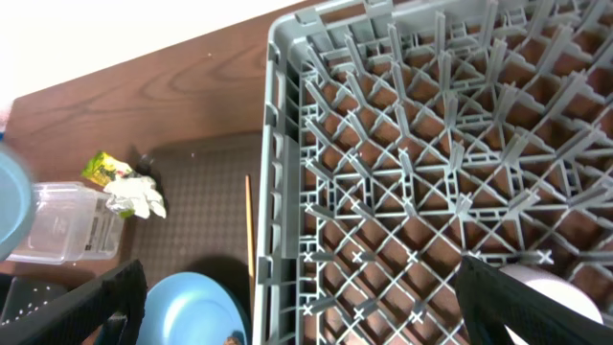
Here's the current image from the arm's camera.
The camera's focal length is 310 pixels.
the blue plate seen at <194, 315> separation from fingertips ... 44.5 cm
